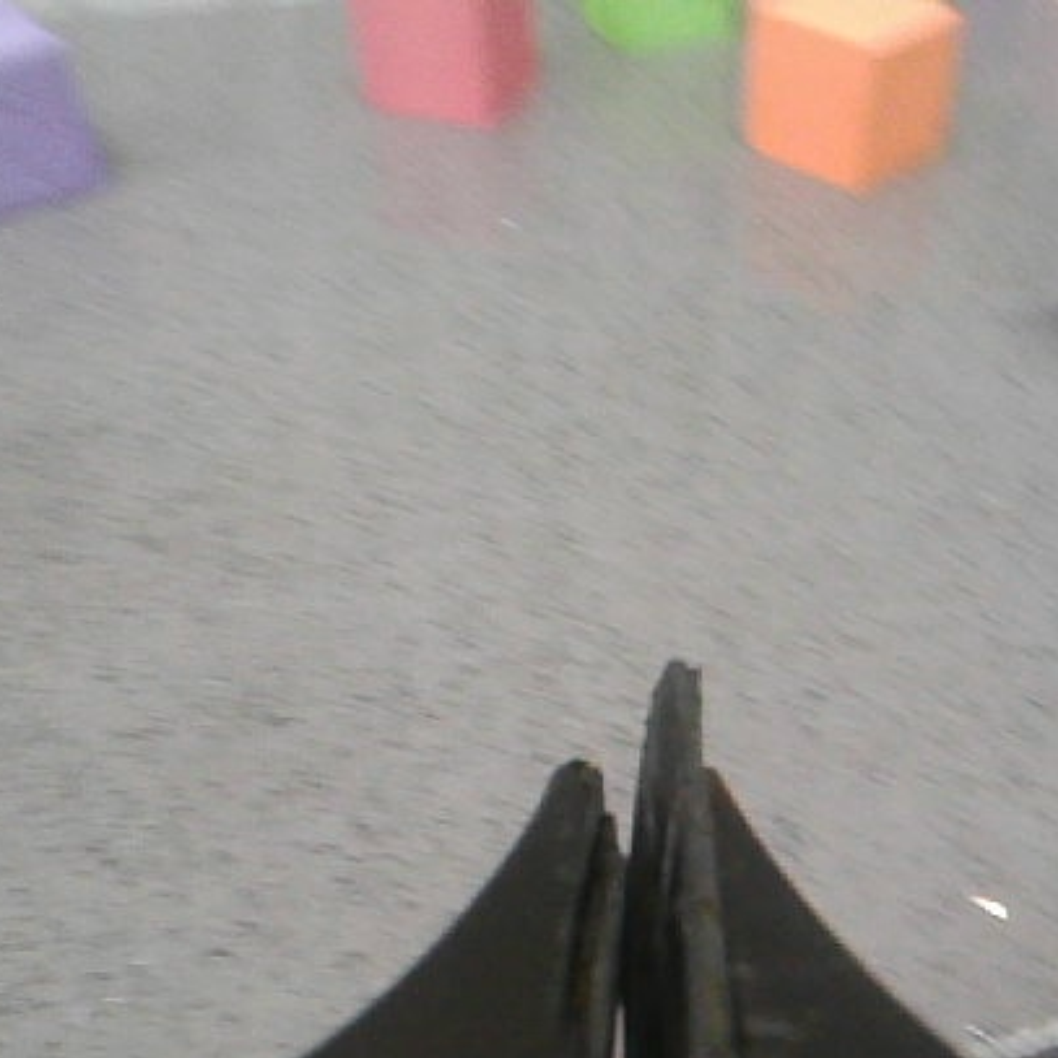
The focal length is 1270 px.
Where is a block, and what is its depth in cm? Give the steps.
Position in the image: (851, 79)
Edges: (747, 96), (952, 96)
Size in the image = 952 - 747 = 205 px
Real size ~ 8.7 cm
Depth = focal length * real size / size in the image = 1270 * 8.7 / 205 = 53.9 cm
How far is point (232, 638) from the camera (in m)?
0.342
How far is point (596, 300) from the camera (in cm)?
47.4
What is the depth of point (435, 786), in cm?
30.7
